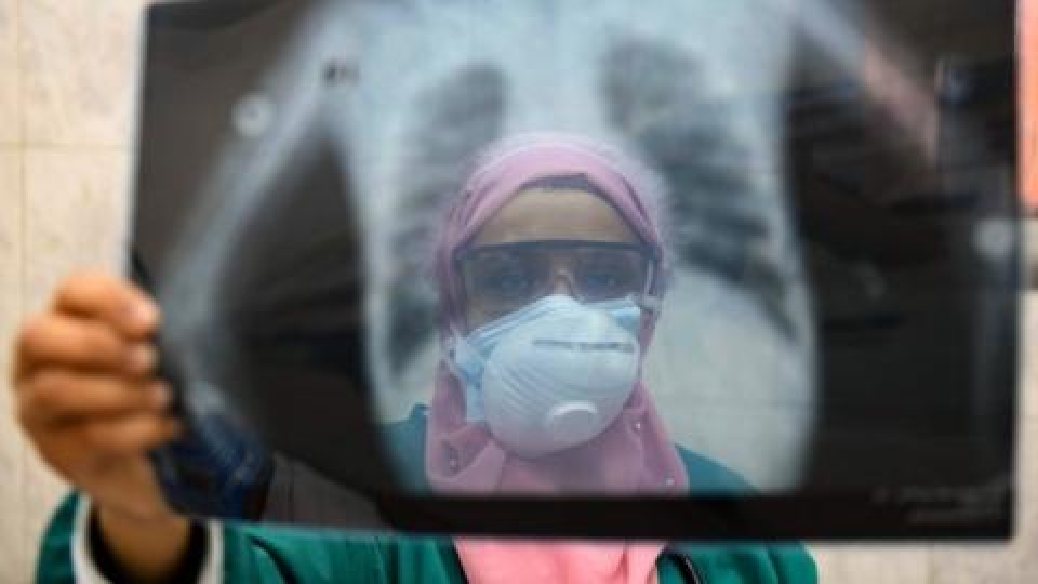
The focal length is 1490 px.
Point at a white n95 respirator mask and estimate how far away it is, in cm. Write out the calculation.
Location: (550, 373)
Endpoints: (466, 403), (636, 340)
Size in the image = sqrt((636 - 466)^2 + (403 - 340)^2) = 181 px
Physical size ≈ 13.8 cm
Distance = focal length * physical size / size in the image = 1490 * 13.8 / 181 = 113.6 cm
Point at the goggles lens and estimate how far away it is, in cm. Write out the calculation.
Location: (550, 269)
Endpoints: (463, 275), (654, 264)
Size in the image = sqrt((654 - 463)^2 + (275 - 264)^2) = 191 px
Physical size ≈ 14.6 cm
Distance = focal length * physical size / size in the image = 1490 * 14.6 / 191 = 113.9 cm
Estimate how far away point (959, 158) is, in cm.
106.4
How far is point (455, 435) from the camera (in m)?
1.140
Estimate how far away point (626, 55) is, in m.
1.128
